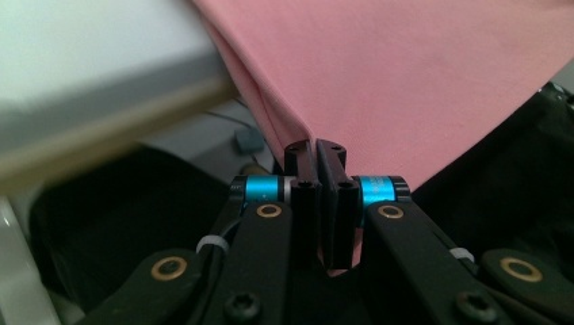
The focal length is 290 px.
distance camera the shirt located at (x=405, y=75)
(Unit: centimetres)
17

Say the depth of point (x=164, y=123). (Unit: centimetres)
14

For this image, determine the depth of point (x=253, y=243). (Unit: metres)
0.06

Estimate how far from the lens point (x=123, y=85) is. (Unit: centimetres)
11

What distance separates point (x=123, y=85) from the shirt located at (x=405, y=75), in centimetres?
14

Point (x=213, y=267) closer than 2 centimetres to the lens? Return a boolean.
False

